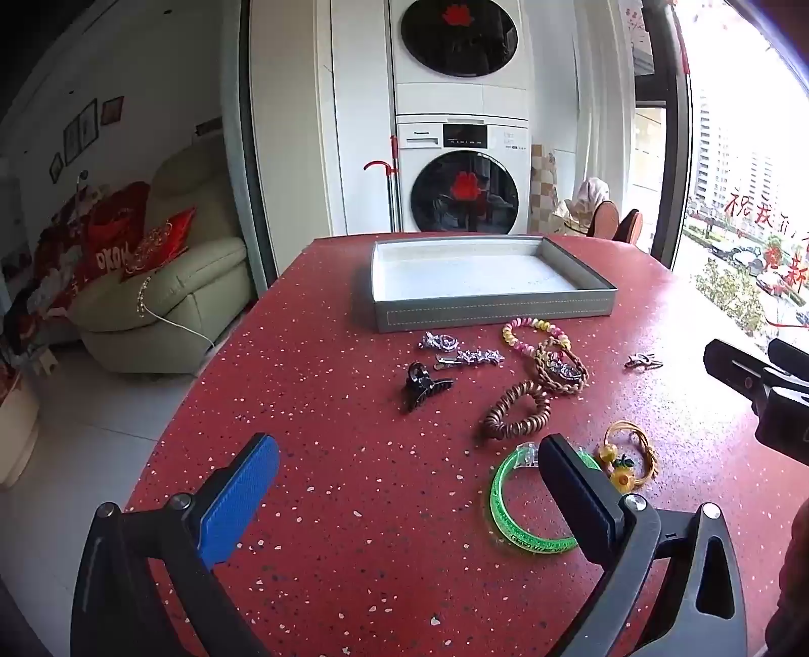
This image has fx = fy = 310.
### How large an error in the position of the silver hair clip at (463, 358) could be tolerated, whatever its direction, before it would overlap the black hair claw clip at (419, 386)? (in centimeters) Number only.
2.4

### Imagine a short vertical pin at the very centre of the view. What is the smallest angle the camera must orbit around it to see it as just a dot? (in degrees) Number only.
57

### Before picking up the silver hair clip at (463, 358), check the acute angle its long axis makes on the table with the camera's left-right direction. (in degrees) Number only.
8

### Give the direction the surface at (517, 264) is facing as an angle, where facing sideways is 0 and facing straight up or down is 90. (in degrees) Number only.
90

